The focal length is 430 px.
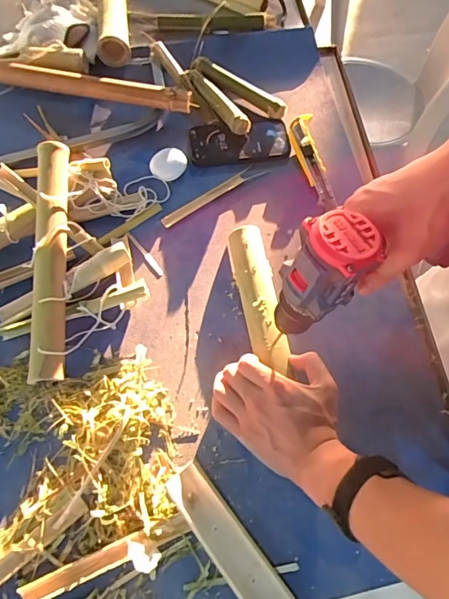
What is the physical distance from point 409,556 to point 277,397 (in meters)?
0.17

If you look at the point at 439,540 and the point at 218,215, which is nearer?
the point at 439,540

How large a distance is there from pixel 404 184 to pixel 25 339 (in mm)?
454

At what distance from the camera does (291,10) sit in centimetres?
83.8

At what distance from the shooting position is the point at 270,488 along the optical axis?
0.44 m

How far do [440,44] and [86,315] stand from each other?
49.29 inches

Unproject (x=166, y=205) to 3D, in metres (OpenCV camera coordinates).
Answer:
(-0.083, -0.134, 0.609)

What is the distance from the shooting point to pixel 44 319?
1.621 ft

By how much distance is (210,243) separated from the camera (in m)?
0.58

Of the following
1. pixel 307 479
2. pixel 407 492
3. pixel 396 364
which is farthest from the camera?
pixel 396 364

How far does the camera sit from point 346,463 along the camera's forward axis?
0.38 metres

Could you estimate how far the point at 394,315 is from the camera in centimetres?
52.3

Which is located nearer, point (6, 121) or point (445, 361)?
point (445, 361)

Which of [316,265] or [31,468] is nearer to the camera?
[316,265]

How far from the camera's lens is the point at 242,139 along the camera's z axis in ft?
2.15

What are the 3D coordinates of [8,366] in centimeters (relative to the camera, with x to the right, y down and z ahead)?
(-25.7, 7.9, 50.7)

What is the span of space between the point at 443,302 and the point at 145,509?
434 millimetres

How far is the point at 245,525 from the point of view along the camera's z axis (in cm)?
42.8

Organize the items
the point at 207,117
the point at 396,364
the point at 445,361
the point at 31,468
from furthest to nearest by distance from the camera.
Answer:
the point at 207,117 → the point at 445,361 → the point at 396,364 → the point at 31,468

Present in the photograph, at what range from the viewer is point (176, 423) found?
0.47 metres

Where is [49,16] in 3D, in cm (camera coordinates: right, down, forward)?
(-30.0, -48.5, 73.1)

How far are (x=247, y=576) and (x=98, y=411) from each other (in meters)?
0.22

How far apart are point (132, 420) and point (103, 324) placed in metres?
0.13
